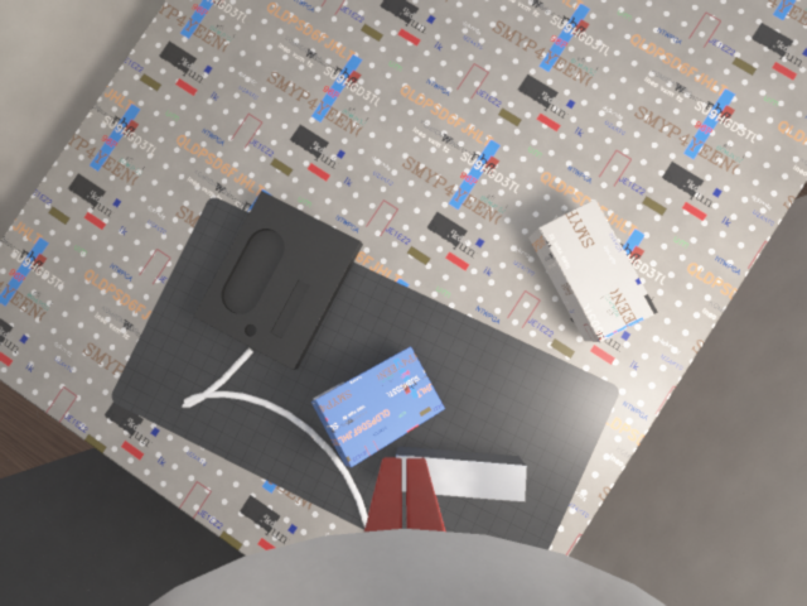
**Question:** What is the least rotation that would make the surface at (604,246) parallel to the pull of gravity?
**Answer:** 90°

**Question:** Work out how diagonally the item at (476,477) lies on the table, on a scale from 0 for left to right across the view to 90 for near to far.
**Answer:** 4°

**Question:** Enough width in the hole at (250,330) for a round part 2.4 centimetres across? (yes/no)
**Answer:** no

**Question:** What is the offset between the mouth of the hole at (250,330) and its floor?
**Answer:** 0.7 centimetres

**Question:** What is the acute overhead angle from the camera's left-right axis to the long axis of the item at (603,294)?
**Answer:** 63°

